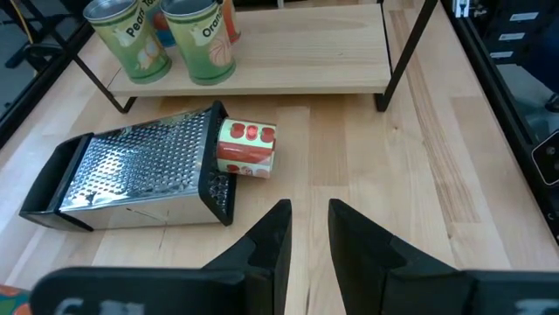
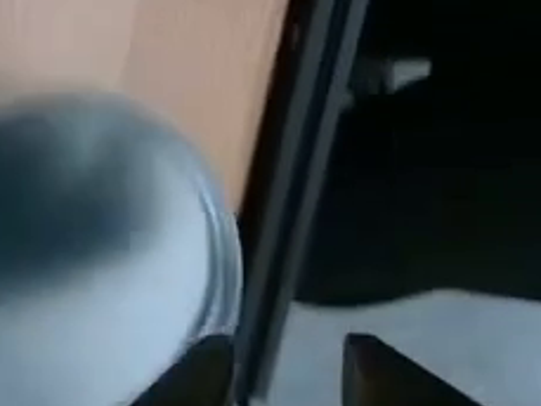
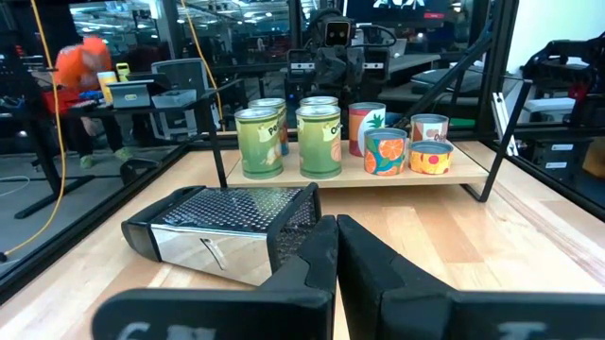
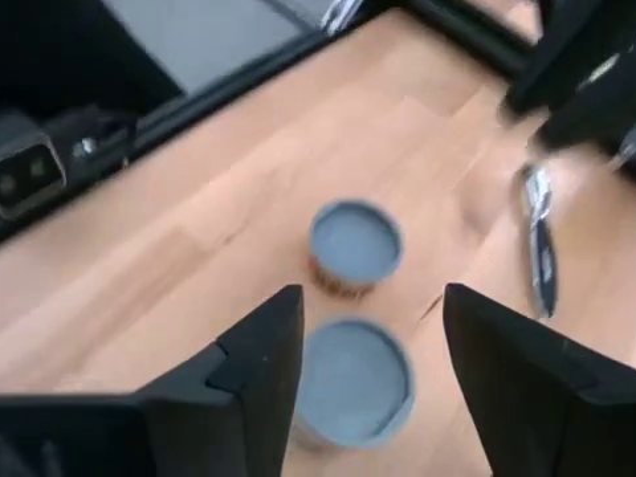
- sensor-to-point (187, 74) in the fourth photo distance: 1415 mm
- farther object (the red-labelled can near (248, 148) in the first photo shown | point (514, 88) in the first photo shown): point (514, 88) in the first photo shown
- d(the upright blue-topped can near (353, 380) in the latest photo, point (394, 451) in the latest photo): 72 mm
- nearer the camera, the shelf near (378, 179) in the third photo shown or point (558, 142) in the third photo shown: the shelf near (378, 179) in the third photo shown
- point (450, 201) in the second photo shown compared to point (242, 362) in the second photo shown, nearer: point (242, 362) in the second photo shown
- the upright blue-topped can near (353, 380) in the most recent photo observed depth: 220 mm
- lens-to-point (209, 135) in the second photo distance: 246 mm
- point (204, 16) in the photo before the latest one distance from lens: 3430 mm
